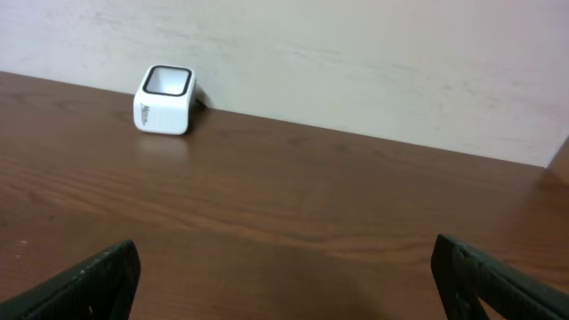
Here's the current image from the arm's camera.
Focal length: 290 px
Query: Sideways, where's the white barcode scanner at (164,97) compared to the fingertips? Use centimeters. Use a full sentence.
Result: The TCP must translate sideways to align with the white barcode scanner at (164,97), by 18.9 cm to the left.
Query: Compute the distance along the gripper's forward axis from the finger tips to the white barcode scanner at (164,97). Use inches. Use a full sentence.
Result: The axial distance from the jaws to the white barcode scanner at (164,97) is 15.1 in.
